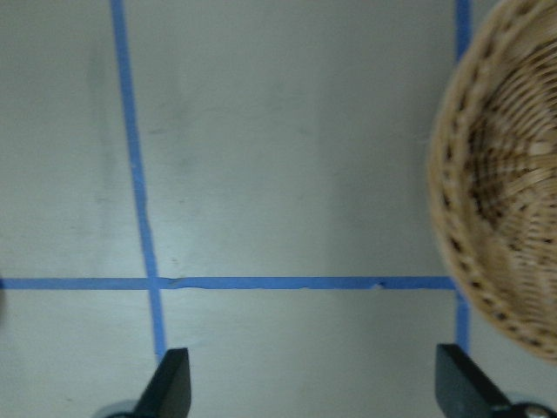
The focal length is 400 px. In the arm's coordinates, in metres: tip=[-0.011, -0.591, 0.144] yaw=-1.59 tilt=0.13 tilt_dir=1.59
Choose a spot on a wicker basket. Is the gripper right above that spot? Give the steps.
Wicker basket: at (493, 145)
Going straight down, the gripper lands at: (322, 262)
Gap right in the image ~ 0.112 m
Gap up in the image ~ 0.082 m
Image right, in the arm's axes = (cos(yaw), sin(yaw)) = (cos(-1.59), sin(-1.59)) = (-0.019, -1.000)
Image up, in the arm's axes = (-sin(yaw), cos(yaw)) = (1.000, -0.019)
Move = gap right * image right + gap up * image up = 0.112 * (-0.019, -1.000) + 0.082 * (1.000, -0.019) = (0.080, -0.114) m
New position = tip + move = (-0.011, -0.591) + (0.080, -0.114) = (0.069, -0.705) m
Length of the move = sqrt(0.080**2 + (-0.114)**2) = 0.139 m
Lined up (within 0.02 m)? 0.139 >= 0.02, so no
